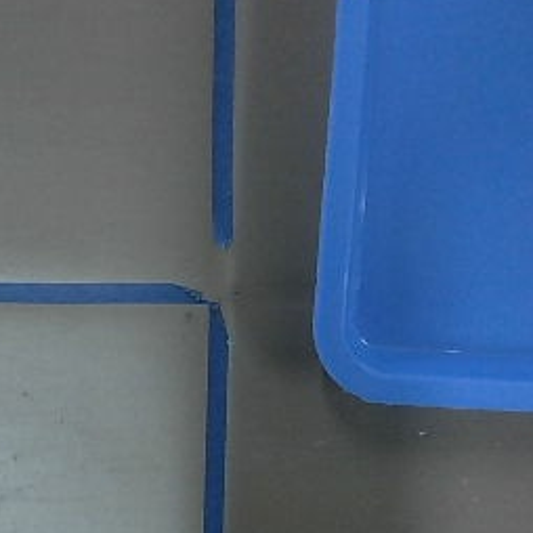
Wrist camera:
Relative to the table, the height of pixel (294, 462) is 0 centimetres.
